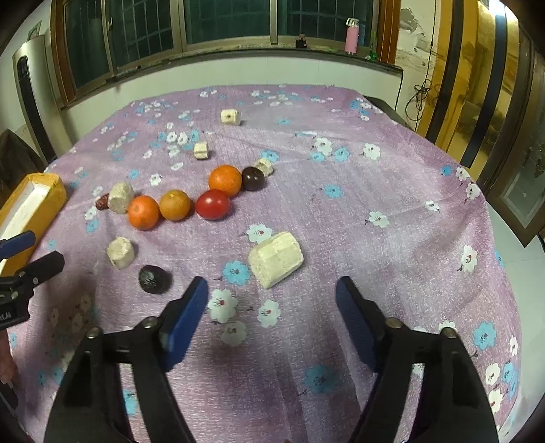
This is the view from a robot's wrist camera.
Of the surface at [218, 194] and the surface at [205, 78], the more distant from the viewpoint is the surface at [205, 78].
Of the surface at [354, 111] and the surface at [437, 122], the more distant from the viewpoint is the surface at [437, 122].
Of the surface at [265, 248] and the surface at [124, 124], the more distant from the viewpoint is the surface at [124, 124].
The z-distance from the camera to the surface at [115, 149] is 0.314 m.
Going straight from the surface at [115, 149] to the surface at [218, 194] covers 0.308 m.
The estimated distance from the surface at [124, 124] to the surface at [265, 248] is 0.523 m.
